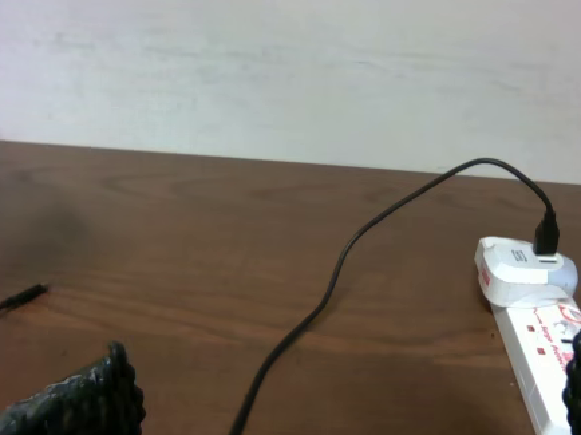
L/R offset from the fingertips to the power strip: Right by 143 mm.
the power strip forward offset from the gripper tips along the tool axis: 193 mm.
